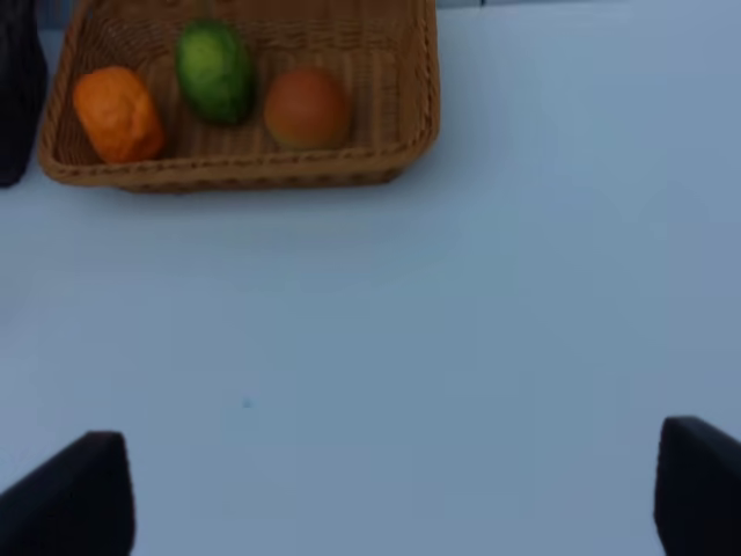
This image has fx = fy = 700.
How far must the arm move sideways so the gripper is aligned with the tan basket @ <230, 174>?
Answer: left 101 millimeters
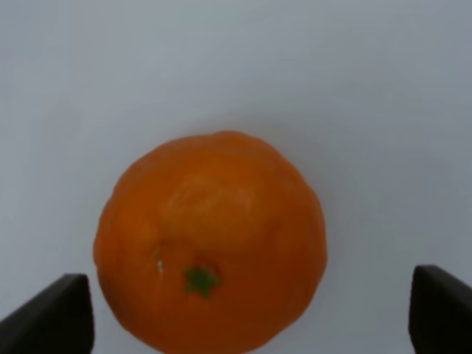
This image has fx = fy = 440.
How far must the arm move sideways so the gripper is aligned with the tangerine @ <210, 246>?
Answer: left 11 millimeters
